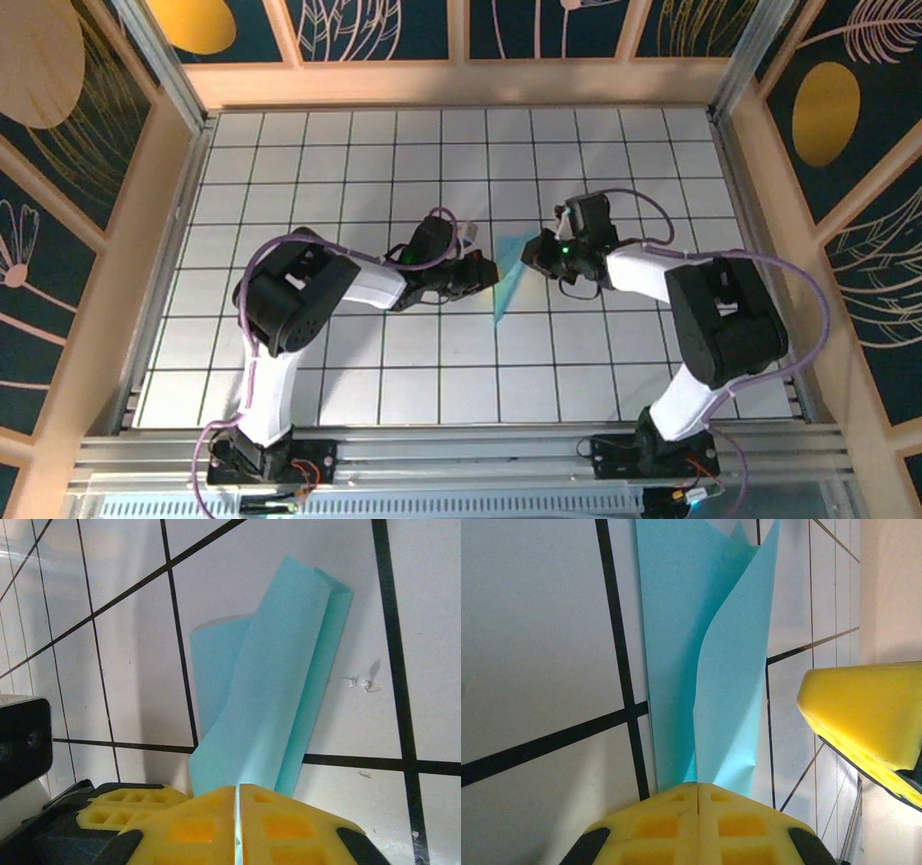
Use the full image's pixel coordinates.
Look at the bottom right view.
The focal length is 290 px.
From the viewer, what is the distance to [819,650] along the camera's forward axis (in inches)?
10.11

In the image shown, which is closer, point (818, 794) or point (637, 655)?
point (637, 655)

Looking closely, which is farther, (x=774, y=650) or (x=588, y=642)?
(x=774, y=650)

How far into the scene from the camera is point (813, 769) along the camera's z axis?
255 mm

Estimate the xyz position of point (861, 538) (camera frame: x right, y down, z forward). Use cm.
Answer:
(27.7, -24.9, 45.4)

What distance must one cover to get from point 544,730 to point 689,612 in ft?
0.207

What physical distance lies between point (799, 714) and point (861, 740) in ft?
0.410

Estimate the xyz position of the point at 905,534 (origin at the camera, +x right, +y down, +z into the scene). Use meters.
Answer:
(0.346, -0.255, 0.454)

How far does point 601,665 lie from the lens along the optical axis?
0.244ft

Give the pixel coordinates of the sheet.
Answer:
(707, 663)

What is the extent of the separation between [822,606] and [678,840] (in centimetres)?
26.1

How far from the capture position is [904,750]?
85 mm

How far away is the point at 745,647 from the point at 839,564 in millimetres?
278

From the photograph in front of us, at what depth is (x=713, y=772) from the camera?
0.348 feet

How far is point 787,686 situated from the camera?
18.9 cm

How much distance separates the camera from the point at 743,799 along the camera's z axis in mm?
78

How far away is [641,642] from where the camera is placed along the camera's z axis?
0.278 ft

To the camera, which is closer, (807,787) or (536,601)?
(536,601)
